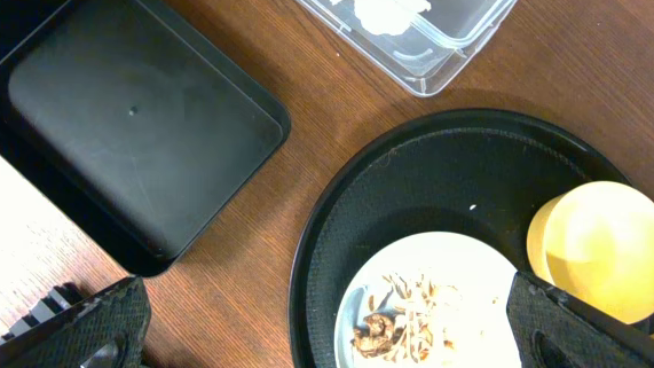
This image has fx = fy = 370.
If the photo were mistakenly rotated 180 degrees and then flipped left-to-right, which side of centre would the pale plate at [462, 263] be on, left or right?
Right
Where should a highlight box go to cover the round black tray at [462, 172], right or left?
Right
